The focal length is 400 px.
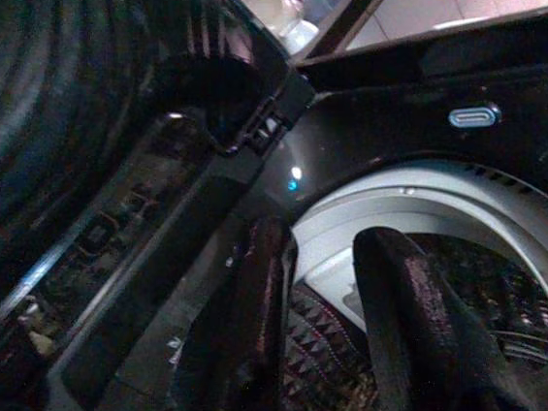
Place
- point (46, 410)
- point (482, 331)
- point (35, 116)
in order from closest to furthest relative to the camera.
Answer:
1. point (482, 331)
2. point (35, 116)
3. point (46, 410)

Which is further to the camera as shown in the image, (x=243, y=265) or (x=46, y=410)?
(x=46, y=410)

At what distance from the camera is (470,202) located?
1.081ft

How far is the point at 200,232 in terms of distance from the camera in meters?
0.374

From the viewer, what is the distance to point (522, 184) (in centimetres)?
30.4

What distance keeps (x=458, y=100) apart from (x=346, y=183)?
0.141 m

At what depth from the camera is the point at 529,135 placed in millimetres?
278

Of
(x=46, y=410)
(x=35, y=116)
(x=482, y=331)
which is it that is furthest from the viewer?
(x=46, y=410)

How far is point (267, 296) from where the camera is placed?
7.0 cm

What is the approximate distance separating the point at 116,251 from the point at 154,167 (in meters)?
0.076

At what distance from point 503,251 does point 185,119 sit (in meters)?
0.294

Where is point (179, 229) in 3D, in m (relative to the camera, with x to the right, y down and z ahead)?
(-0.083, 0.021, 0.356)

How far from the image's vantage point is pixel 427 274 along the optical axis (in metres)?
0.072

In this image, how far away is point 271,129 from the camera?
0.360 metres

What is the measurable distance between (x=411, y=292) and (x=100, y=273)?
0.308 m

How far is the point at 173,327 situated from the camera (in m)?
0.394

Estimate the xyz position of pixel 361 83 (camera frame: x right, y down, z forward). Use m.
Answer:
(0.081, -0.113, 0.364)

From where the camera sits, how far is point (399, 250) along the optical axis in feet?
0.263

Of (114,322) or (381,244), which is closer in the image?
(381,244)

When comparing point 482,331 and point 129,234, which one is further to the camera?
point 129,234

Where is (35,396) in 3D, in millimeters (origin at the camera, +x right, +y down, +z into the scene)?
(-183, 147, 313)

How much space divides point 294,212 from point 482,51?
22.9 centimetres

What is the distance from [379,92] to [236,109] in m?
0.132
